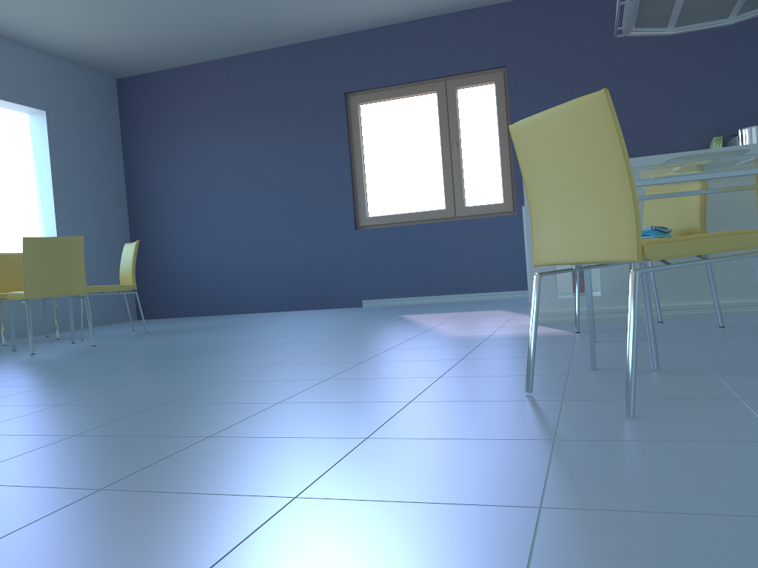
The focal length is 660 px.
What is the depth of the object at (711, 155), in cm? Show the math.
Opposite edges: (662, 163), (749, 148)
Actual size ≈ 26.2 cm
Size in the image = √((749 − 662)² + (163 − 148)²) = 88 px
Distance from the camera = focal length × actual size ÷ size in the image = 660 × 26.2 ÷ 88 = 196.5 cm
